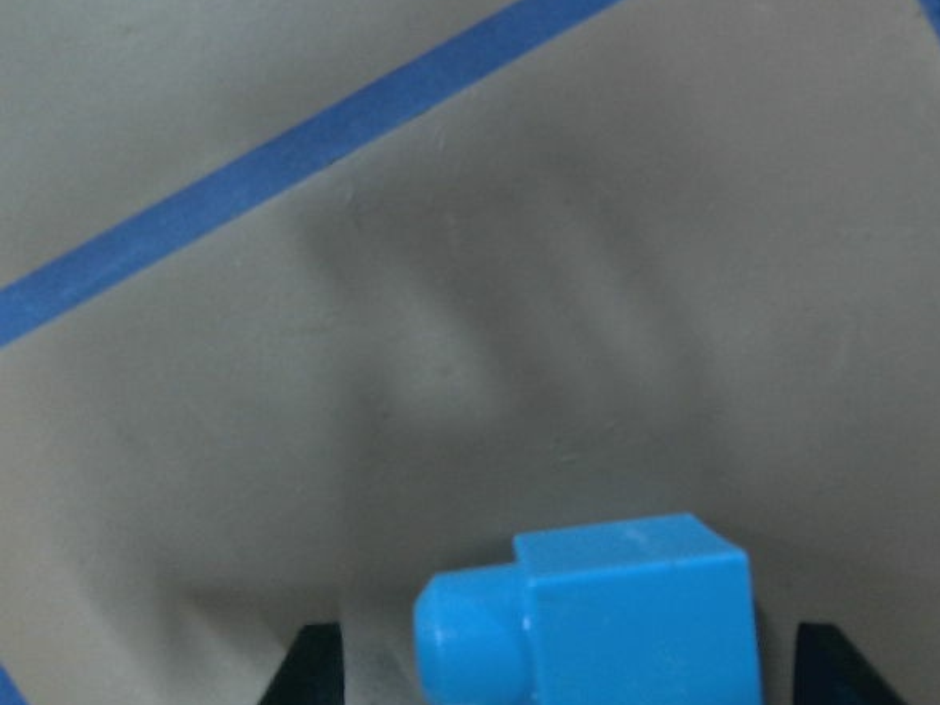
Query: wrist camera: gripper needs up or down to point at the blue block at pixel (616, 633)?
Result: up
